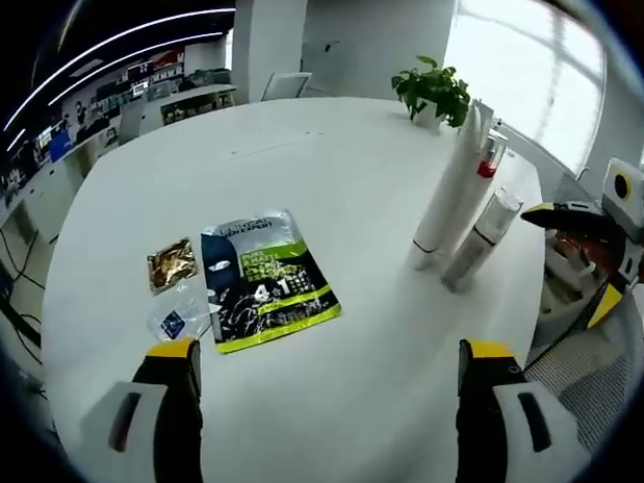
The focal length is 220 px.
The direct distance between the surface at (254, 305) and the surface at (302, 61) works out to 158.7 in.
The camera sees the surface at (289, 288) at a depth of 8.2 in.
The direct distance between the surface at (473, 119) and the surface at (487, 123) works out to 1.3 in.
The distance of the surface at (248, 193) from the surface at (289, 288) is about 7.2 in.
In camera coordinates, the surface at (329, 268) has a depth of 9.1 in.
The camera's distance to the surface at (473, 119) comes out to 4.4 in.
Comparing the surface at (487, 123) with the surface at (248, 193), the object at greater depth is the surface at (248, 193).
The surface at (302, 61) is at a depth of 109.4 in.
